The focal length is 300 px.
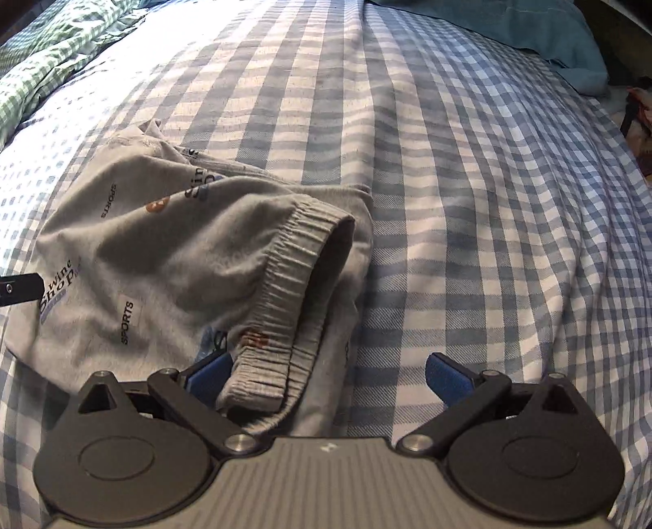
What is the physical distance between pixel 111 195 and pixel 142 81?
284 millimetres

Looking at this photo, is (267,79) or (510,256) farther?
(267,79)

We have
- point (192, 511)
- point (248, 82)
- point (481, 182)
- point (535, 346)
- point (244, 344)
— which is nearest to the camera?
point (192, 511)

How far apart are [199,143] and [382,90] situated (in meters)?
0.202

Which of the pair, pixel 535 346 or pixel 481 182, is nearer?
pixel 535 346

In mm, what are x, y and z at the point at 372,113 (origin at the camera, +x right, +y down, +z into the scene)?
(41, -165, 257)

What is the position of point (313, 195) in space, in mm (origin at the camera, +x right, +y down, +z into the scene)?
(-10, -55, 183)

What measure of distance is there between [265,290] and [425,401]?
0.115 m

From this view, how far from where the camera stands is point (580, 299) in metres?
0.201

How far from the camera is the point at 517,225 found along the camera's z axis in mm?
230

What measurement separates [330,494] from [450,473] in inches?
0.92

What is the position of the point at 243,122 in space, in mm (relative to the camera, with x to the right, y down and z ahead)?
(-83, -156, 254)

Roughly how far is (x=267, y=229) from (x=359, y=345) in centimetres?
8.6

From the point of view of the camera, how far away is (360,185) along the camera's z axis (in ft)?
0.723

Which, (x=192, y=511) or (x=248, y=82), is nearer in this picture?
(x=192, y=511)

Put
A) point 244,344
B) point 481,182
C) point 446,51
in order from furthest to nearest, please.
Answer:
1. point 446,51
2. point 481,182
3. point 244,344

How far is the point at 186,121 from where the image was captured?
0.255 meters

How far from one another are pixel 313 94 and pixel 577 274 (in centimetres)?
32.5

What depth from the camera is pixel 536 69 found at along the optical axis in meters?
0.423

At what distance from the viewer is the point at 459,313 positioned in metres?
0.194

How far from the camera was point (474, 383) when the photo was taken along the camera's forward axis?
0.278 ft

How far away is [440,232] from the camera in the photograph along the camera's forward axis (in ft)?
0.696

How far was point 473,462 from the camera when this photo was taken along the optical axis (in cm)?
4.7
